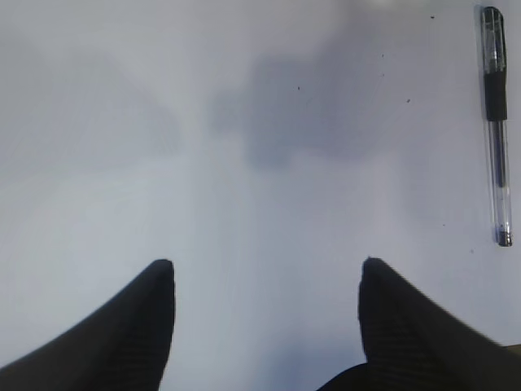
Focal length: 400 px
### What's the along-axis gap between the gripper tips and the pen at 492,24? (in cm)
16.5 cm.

### sideways and vertical correction to aim the gripper at the pen at 492,24? (in cm)
13.9 cm right, then 7.4 cm up.

